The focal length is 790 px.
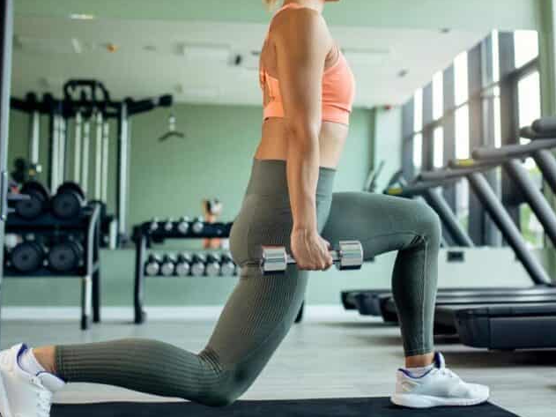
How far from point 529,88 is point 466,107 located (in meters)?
0.57

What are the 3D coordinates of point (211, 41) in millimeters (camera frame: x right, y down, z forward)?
(-519, -1294, 6161)

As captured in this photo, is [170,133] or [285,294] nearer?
[285,294]

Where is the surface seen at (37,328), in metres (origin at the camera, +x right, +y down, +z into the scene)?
(-1.56, 0.77, 5.26)

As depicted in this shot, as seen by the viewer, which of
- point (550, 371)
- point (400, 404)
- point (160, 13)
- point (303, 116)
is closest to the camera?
point (303, 116)

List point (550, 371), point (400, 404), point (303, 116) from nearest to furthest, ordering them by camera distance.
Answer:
point (303, 116) → point (400, 404) → point (550, 371)

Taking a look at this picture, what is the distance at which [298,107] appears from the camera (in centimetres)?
160

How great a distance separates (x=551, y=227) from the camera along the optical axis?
14.8 feet

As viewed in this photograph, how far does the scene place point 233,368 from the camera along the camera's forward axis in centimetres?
165

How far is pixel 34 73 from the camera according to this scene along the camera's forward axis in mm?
6258

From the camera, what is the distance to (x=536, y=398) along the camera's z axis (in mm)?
2294

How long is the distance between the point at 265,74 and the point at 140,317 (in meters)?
4.22

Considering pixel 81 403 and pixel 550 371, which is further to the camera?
pixel 550 371

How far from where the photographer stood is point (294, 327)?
17.3 feet

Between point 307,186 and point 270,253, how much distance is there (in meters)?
0.15

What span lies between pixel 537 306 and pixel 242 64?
3796 millimetres

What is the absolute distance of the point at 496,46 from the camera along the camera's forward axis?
6264 millimetres

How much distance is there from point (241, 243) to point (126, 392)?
107 cm

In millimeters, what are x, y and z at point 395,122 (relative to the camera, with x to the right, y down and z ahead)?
(974, -710, 6538)

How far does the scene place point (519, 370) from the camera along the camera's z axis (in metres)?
2.94

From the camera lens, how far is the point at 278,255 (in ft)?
5.26

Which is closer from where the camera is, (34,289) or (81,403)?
(81,403)

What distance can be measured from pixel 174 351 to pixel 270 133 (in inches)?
19.8
